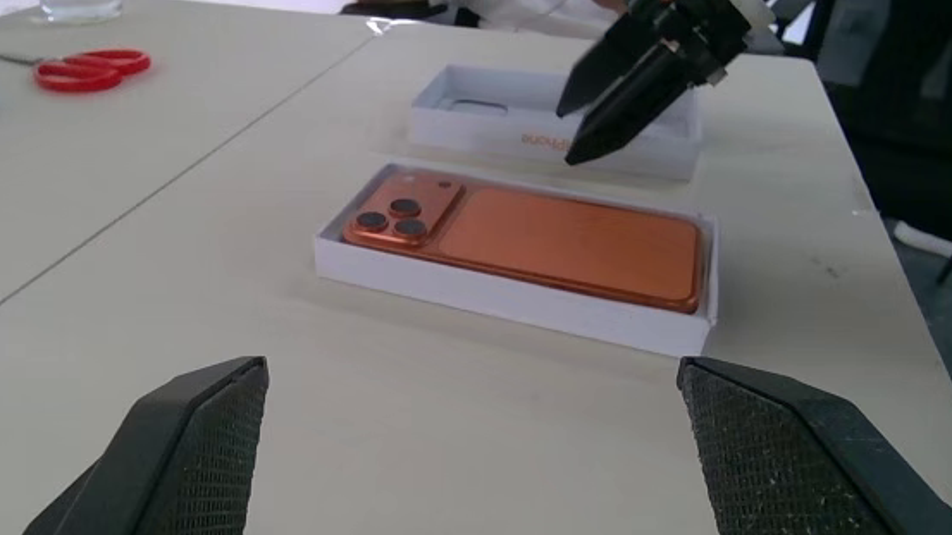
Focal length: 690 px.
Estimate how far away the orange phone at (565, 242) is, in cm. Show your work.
True size ≈ 15.7 cm
Endpoints: (361, 205), (701, 268)
Size in the image = √((701 - 361)² + (268 - 205)²) = 346 px
Distance = focal length × true size / size in the image = 690 × 15.7 / 346 = 31.3 cm
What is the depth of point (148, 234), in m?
0.354
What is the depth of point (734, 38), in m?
0.316
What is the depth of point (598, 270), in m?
0.292
